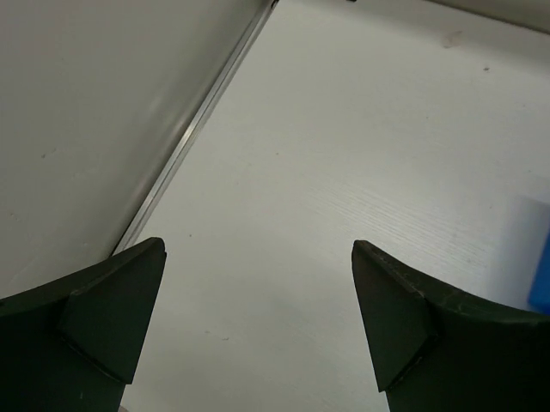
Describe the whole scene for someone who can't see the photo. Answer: Two dark gripper jaws reach in from the bottom corners over a pale, mostly bare surface with a few small marks and specks. A metallic strip runs diagonally along the left, where the surface meets a greyish panel. Part of a blue object shows at the right edge.
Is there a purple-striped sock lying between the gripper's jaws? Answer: No, there isn't.
tool tip to the wall foot strip at [193, 132], distance please Answer: Approximately 40.4 cm
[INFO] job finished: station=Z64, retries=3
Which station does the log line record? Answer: The log line records station Z64.
